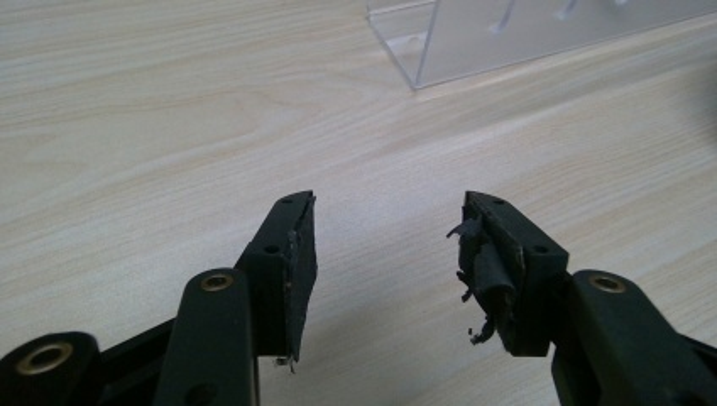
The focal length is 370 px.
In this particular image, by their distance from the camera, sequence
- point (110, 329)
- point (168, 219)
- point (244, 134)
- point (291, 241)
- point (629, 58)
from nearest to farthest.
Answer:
point (291, 241)
point (110, 329)
point (168, 219)
point (244, 134)
point (629, 58)

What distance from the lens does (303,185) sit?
0.162 m

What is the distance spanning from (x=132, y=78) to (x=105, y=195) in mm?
70

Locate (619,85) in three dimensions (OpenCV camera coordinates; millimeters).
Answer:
(146, -66, 204)

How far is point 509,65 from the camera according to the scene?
20.3 centimetres

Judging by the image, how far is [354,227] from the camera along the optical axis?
15.3 cm

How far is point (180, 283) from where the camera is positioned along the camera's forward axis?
138mm

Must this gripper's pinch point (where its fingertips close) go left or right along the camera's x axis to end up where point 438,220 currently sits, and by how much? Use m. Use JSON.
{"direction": "right", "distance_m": 0.024}

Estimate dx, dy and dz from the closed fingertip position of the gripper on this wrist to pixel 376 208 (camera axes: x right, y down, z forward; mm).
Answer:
(-2, -5, 44)

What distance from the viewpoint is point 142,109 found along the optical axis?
0.585ft

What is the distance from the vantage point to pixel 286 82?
7.56 inches

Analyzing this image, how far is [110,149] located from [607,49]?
27.6 centimetres

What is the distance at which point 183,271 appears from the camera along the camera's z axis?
0.140 meters

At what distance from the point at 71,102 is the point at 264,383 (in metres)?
0.164

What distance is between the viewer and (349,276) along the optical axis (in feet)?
0.467

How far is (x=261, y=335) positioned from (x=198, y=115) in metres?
0.138

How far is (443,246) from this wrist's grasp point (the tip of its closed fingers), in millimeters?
46

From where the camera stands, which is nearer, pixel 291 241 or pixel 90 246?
pixel 291 241

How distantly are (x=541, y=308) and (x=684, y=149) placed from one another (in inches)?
6.85

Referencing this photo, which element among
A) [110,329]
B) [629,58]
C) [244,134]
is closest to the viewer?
[110,329]

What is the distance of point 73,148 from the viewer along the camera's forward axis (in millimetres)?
165

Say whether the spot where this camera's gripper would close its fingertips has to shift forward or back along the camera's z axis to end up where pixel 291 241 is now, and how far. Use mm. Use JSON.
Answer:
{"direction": "back", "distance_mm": 35}

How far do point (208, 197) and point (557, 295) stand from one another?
0.134m

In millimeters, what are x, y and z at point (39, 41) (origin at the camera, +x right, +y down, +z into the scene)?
(-173, -88, 198)

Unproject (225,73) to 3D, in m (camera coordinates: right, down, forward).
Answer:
(-0.070, -0.069, 0.193)

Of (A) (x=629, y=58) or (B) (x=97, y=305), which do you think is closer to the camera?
(B) (x=97, y=305)

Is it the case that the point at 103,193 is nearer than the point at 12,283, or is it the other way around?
the point at 12,283
